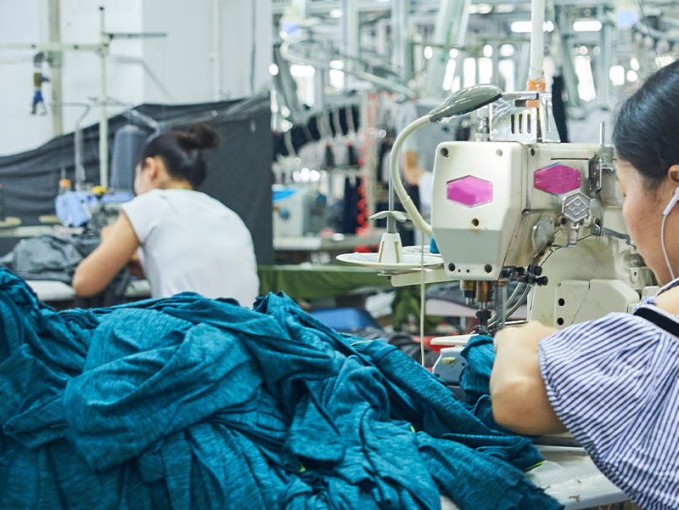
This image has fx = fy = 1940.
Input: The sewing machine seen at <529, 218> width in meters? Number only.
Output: 0.31
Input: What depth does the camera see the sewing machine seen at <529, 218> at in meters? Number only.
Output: 2.26
